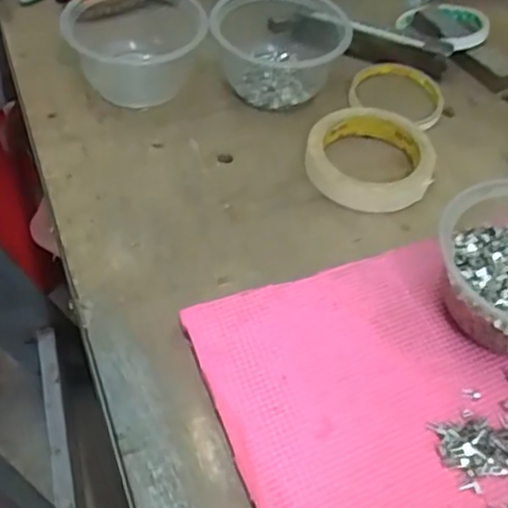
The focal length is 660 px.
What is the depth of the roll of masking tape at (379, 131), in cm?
51.9
